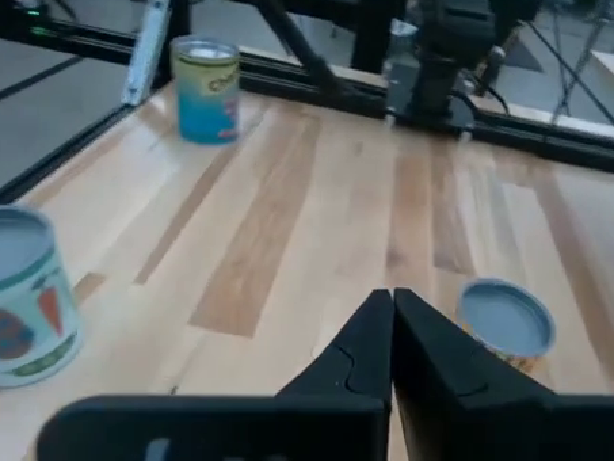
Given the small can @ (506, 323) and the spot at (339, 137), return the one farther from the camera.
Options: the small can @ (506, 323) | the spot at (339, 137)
the spot at (339, 137)

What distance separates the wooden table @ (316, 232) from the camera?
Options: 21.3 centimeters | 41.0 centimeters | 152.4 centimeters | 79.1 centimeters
41.0 centimeters

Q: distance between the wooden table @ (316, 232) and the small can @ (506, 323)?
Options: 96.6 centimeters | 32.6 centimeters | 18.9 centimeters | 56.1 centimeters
18.9 centimeters

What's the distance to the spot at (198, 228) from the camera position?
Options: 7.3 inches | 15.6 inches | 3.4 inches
15.6 inches

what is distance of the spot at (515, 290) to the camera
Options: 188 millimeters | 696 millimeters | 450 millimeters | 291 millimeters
291 millimeters

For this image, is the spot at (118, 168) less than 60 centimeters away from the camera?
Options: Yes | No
Yes

